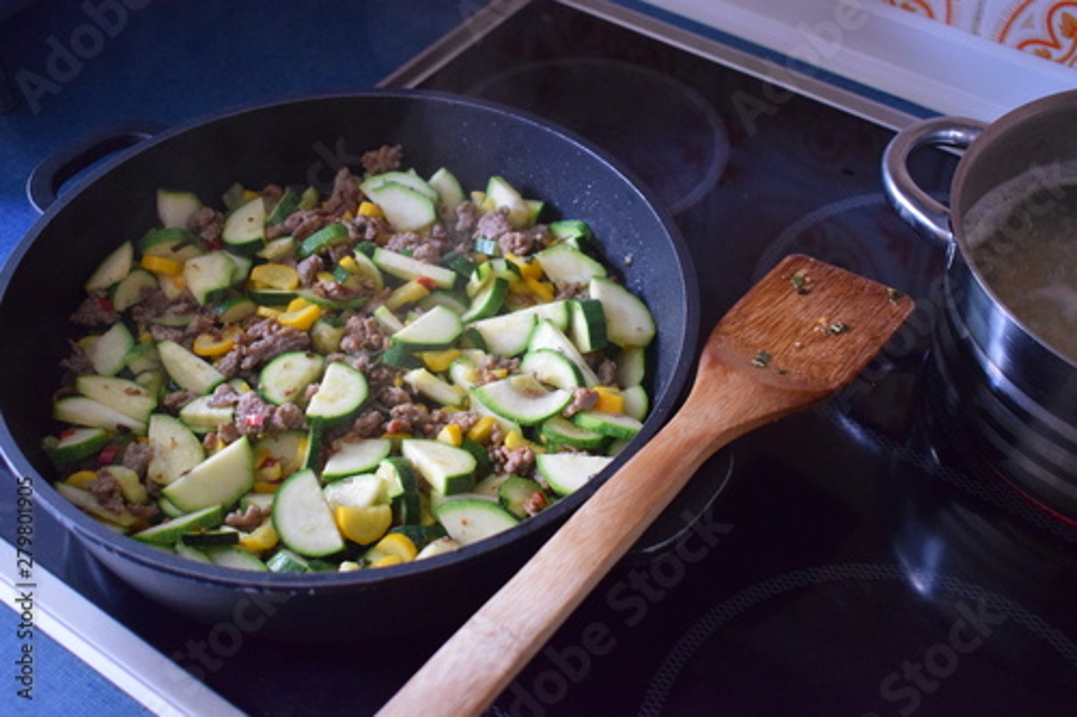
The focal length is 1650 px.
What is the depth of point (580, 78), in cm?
87.8
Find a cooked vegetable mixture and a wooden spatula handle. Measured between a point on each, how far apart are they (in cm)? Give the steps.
Cooked vegetable mixture: pixel (345, 371), depth ≈ 70.6 cm
Wooden spatula handle: pixel (578, 554), depth ≈ 58.5 cm
Difference in the image plane ≈ 11.6 cm
Depth difference = 70.6 − 58.5 = 12.1 cm
Straight-line distance = √(difference in the image plane² + depth difference²) = √(11.6² + 12.1²) = 16.8 cm
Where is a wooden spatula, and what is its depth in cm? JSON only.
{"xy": [720, 408], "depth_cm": 64.8}
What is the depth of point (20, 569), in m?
0.66
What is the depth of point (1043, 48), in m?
0.84
